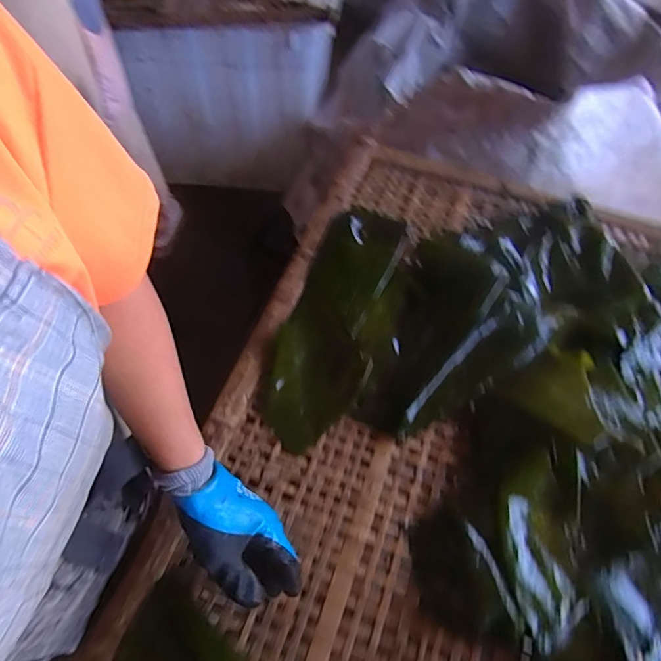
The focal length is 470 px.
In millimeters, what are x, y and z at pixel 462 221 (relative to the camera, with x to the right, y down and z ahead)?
(222, -183, 795)

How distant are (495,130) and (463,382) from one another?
0.532 metres

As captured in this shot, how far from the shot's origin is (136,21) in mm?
1090

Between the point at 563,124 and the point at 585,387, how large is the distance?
494mm

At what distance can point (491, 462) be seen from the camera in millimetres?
580

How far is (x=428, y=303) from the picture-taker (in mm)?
684

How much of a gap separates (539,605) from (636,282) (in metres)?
0.475

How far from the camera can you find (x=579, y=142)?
34.02 inches

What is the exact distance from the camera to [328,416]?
0.614 metres

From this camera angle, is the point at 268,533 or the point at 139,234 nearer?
the point at 139,234

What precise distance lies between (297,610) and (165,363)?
0.304 metres

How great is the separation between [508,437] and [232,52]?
1.157m

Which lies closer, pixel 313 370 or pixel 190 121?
pixel 313 370

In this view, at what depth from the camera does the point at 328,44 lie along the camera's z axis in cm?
127.6

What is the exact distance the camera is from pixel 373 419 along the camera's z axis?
24.25 inches

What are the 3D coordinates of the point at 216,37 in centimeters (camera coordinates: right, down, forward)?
(-28.4, -73.2, 118.3)

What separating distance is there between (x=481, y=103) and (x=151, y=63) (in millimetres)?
879

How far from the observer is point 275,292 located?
70.8 cm

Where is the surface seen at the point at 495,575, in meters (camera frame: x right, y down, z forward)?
(0.172, 0.257, 0.497)

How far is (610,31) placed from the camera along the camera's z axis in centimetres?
141.3

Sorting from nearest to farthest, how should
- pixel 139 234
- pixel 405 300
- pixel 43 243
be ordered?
pixel 43 243
pixel 139 234
pixel 405 300

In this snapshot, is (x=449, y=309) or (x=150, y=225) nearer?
(x=150, y=225)

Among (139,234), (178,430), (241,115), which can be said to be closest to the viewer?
(139,234)
